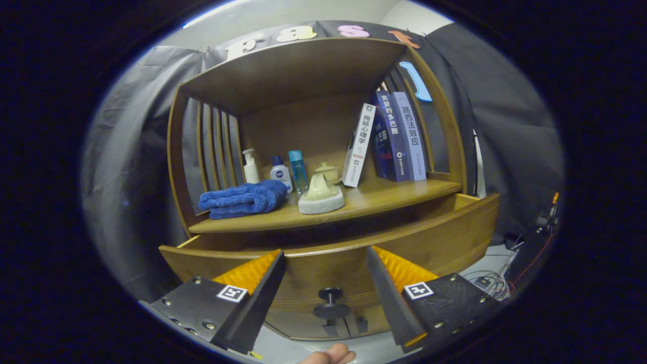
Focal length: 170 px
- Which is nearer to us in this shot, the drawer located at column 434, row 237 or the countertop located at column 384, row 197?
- The drawer.
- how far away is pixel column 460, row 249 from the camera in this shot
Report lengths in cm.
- Around 15.3 cm.
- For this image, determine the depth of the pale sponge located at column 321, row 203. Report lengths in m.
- Around 0.242 m.
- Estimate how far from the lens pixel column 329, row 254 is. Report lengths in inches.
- Around 5.8 in.
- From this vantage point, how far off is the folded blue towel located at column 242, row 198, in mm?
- Around 278 mm.
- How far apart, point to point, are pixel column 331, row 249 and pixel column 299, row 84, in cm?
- Around 50.2 cm.
